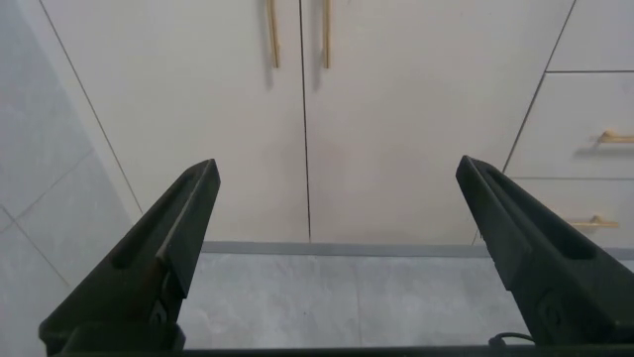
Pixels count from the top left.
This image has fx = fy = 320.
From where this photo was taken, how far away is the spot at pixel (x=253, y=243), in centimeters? 88.7
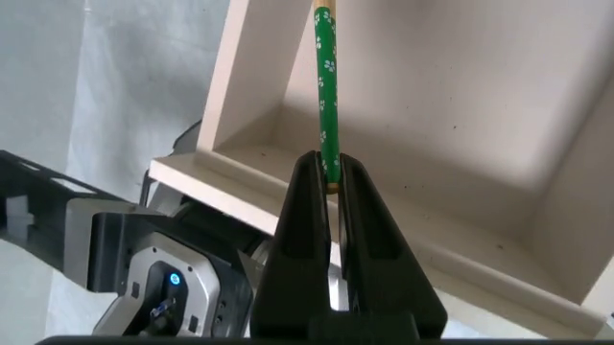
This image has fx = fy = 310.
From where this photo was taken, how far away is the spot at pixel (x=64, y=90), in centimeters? 102.1
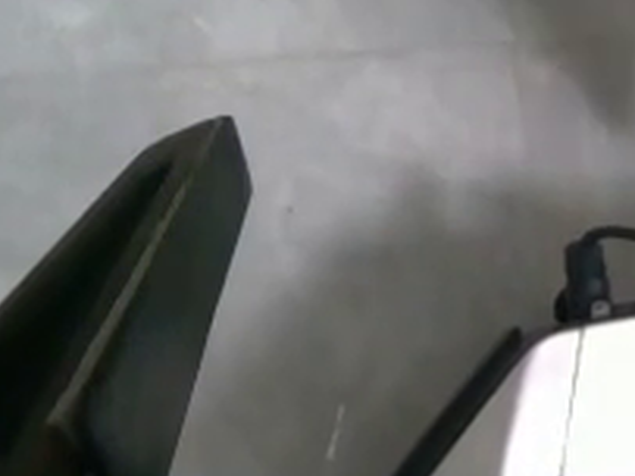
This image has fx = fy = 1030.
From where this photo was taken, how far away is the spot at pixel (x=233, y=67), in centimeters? 80.7
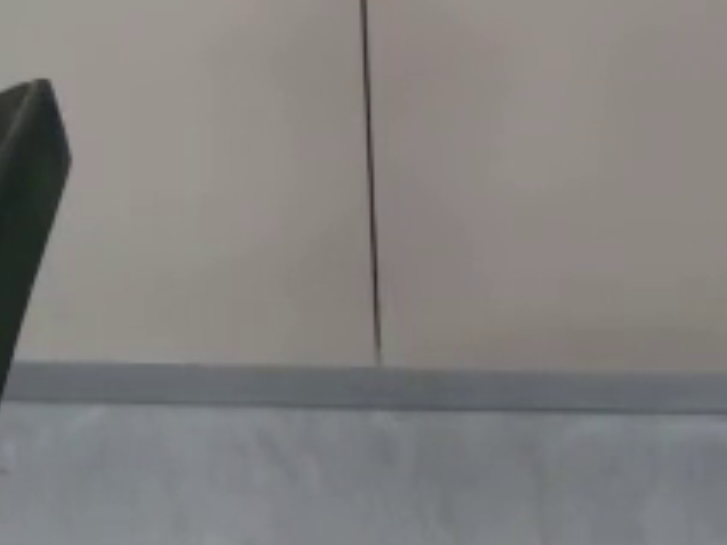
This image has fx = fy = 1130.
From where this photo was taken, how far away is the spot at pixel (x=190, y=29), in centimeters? 62.9
